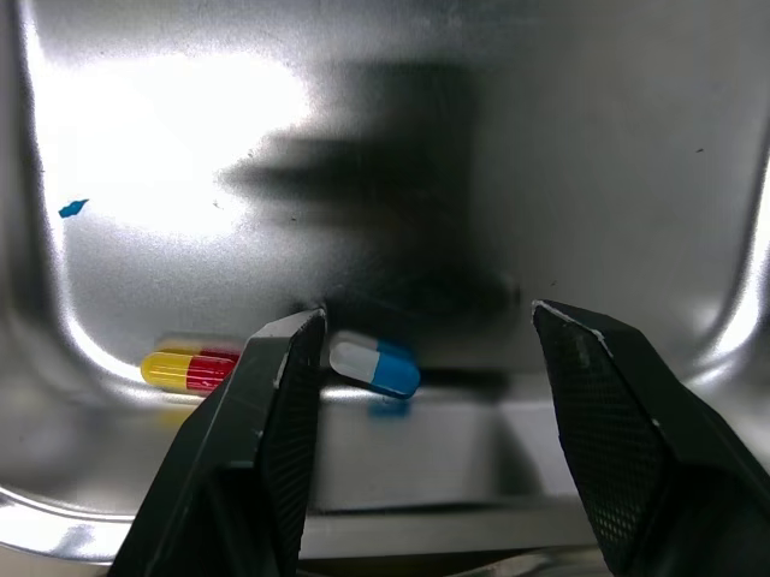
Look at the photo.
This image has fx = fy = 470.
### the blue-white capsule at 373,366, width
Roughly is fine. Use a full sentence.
The blue-white capsule at 373,366 is approximately 10 mm in width.

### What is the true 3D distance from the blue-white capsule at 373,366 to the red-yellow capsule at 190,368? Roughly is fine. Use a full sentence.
In the real scene, the blue-white capsule at 373,366 and the red-yellow capsule at 190,368 are separated by 39 mm, point to point.

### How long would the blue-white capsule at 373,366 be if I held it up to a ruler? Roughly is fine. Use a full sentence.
In the real world, the longest dimension of the blue-white capsule at 373,366 is about 21 mm.

